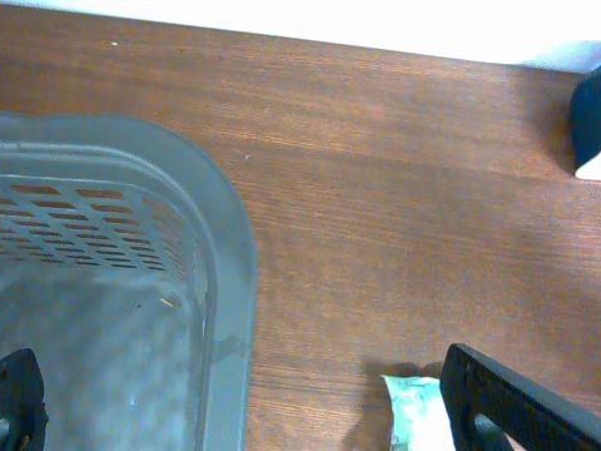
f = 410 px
How far from the tips of my gripper is the grey basket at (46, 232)?
Answer: 10.3 inches.
